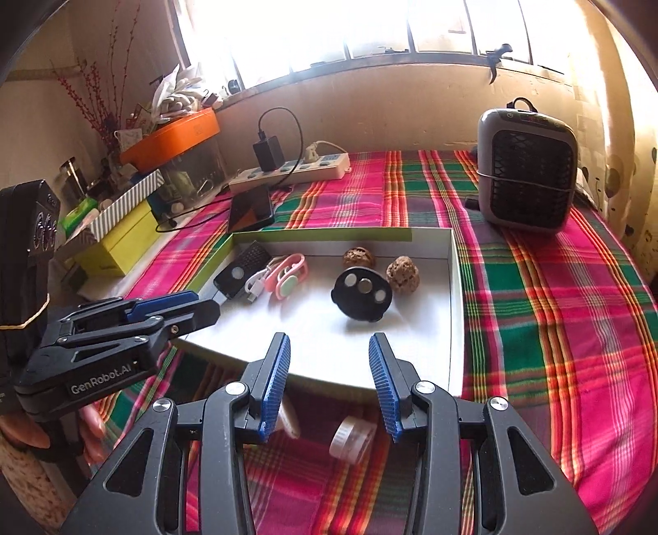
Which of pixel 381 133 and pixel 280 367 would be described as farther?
pixel 381 133

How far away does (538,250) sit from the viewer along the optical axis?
199 mm

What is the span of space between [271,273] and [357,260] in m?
0.083

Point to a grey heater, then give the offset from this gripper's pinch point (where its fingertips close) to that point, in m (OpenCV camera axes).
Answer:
(526, 173), offset (0.195, -0.138, 0.047)

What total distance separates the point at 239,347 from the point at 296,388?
0.248ft

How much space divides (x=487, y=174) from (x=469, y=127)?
1.089 feet

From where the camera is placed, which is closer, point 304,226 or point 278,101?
point 304,226

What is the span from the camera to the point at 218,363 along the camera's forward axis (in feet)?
0.597

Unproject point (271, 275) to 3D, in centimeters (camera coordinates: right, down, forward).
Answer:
(-5.3, 0.0, 23.7)

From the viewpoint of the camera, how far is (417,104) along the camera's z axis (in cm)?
42.0

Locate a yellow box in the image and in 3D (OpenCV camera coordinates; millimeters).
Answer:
(119,243), at (-403, -64, 367)

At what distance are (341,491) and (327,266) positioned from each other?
0.653 feet

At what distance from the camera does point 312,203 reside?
366 mm

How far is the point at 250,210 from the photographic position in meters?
0.385

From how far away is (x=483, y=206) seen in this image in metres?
0.235

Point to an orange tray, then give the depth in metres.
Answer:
(172,136), 0.412 metres

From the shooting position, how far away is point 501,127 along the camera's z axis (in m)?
0.166

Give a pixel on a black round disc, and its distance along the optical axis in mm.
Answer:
[362,293], 193 mm

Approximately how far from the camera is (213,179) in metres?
0.588

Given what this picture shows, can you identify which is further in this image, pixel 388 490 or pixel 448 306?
pixel 448 306

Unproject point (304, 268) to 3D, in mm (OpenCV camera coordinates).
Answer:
(-22, -8, 245)
